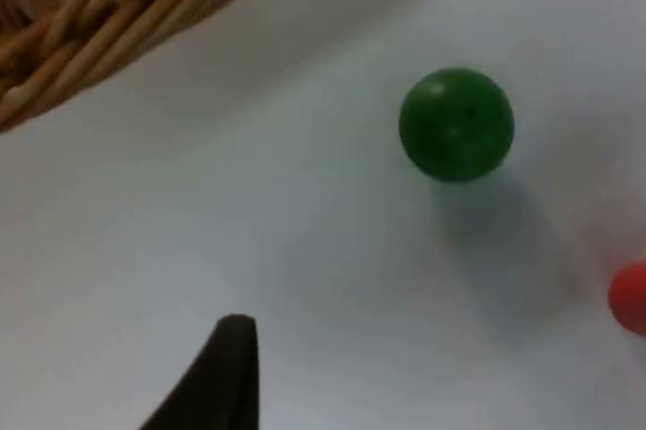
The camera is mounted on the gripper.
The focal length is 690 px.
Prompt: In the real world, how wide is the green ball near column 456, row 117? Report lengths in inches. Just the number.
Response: 1.6

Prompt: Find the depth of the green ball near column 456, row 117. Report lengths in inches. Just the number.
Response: 9.9

